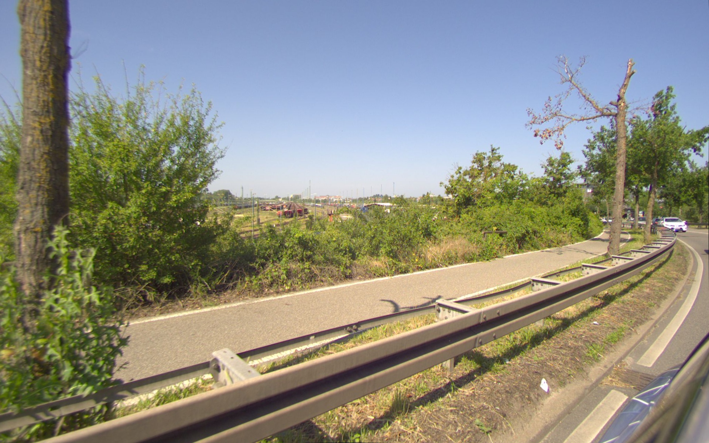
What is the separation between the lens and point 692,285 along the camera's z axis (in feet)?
26.4

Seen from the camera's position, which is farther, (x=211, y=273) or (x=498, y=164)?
(x=498, y=164)

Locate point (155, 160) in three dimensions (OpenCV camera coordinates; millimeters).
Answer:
(-2517, -711, 4739)

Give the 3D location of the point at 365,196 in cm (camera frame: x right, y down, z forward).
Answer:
(36, -47, 850)

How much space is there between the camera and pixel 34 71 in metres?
1.65

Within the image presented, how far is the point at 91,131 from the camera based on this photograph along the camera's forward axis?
454cm

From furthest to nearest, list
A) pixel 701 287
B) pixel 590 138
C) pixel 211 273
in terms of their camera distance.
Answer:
pixel 590 138
pixel 701 287
pixel 211 273

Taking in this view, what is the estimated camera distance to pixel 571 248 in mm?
15080

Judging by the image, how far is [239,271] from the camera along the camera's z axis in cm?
601

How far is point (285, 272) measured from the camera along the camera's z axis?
6319mm

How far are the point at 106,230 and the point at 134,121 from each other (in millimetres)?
1355

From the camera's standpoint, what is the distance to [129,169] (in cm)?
454

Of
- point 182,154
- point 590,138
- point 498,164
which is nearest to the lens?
point 182,154

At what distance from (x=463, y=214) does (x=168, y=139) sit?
52.4 ft

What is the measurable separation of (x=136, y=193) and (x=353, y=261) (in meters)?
4.17

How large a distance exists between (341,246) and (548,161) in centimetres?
2915

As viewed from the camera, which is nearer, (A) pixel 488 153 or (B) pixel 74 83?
(B) pixel 74 83

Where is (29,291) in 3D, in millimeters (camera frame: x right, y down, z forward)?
(-3448, 768, 3948)

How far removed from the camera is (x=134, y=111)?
4634 millimetres

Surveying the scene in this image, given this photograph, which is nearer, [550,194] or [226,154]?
[226,154]

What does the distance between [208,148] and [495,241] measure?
33.0 feet

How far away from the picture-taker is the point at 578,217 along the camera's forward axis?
20.2 m

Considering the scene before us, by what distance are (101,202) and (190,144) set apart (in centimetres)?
140
